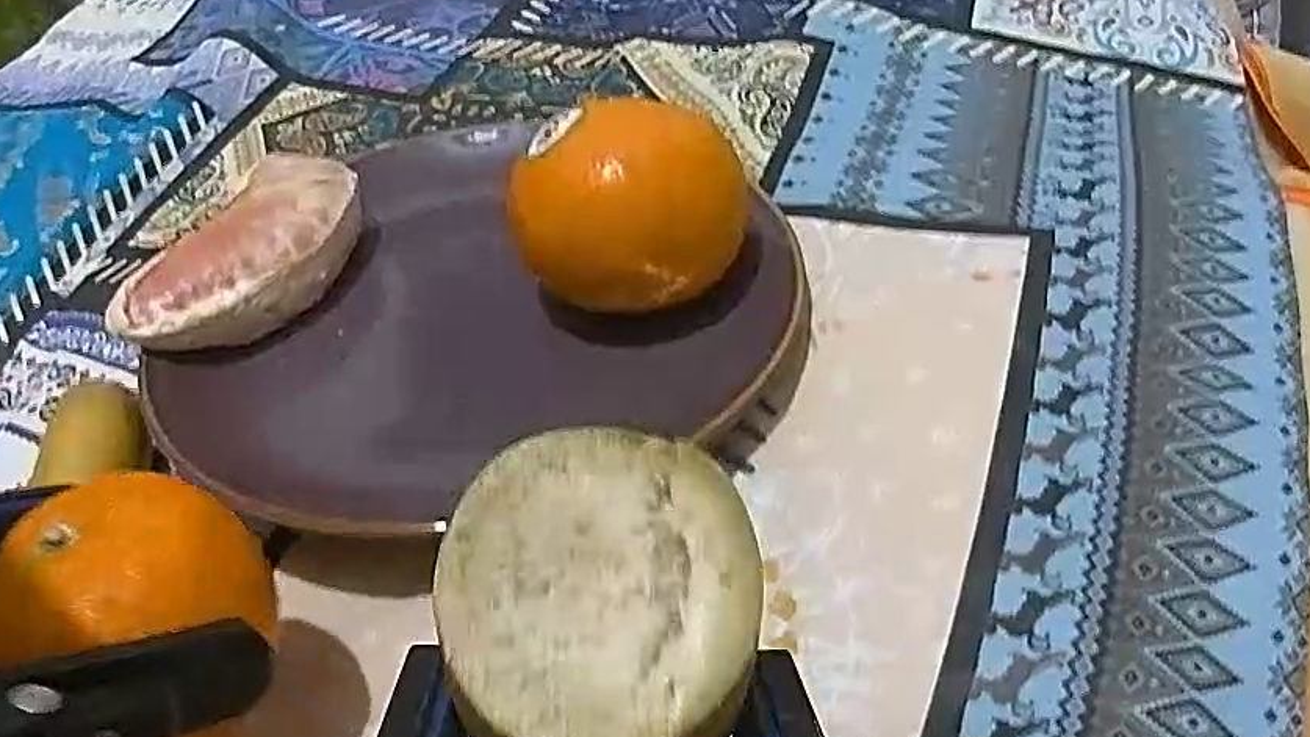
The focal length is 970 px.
Input: Depth reading at the patchwork cloth near (1118, 548)? I need it in m.
Output: about 0.201 m
Input: Depth reading at the small orange near (631, 196)? I need it in m.
Output: about 0.244 m
Input: Depth reading at the dark round plate near (352, 421)? I need it in m.
Output: about 0.261 m
Input: I'm about to grab the small orange near (631, 196). How wide is it? I need it in m.
Output: about 0.065 m
